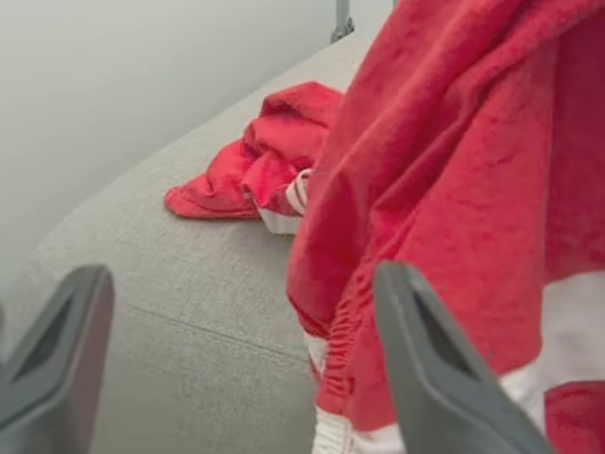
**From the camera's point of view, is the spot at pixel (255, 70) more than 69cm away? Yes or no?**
yes

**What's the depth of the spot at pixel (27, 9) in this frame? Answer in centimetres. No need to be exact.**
Looking through the camera, the spot at pixel (27, 9) is about 78cm away.

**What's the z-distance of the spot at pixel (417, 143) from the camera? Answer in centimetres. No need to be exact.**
The spot at pixel (417, 143) lies at roughly 20cm from the camera.

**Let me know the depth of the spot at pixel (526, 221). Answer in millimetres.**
In this image, the depth of the spot at pixel (526, 221) is roughly 190mm.

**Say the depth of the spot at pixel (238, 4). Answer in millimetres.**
From the viewpoint of this photo, the spot at pixel (238, 4) is 1180mm away.

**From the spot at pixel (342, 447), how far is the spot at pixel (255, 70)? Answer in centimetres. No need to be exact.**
The actual distance between the spot at pixel (342, 447) and the spot at pixel (255, 70) is close to 113cm.

